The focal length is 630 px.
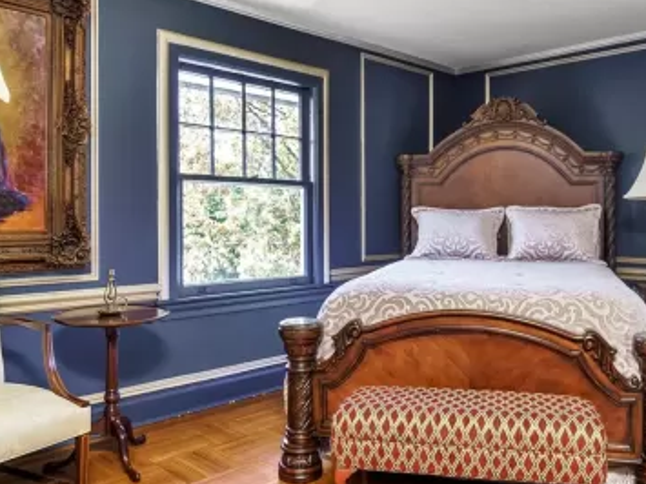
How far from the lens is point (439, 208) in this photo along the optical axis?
473cm

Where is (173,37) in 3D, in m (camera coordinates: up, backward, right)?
(1.21, -3.86, -0.86)

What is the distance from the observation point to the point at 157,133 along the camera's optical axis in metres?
3.83

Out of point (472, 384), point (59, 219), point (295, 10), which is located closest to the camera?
point (472, 384)

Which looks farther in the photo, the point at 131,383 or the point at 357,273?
the point at 357,273

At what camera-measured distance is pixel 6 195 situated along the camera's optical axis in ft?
10.8

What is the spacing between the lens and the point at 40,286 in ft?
11.1

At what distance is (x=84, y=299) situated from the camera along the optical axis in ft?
11.6

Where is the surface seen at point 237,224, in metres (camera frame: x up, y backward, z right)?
(0.11, -4.29, -0.55)

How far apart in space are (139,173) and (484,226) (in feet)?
7.29

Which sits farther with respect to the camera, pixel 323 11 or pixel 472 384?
pixel 323 11

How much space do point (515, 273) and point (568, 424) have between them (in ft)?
3.78

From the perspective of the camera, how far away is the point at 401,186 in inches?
200

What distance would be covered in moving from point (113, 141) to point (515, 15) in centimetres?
263

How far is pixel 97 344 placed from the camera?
11.8 ft

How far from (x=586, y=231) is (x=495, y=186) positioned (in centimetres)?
82

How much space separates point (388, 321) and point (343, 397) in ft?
1.32

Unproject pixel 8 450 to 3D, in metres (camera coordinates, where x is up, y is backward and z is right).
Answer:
(-0.73, -2.35, -1.09)

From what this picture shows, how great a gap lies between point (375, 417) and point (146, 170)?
2.18 metres

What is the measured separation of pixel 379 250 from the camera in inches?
196

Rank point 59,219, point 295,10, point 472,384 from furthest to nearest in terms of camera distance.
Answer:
point 295,10 > point 59,219 > point 472,384

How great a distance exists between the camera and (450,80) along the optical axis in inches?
217

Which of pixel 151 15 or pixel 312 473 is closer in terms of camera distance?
pixel 312 473
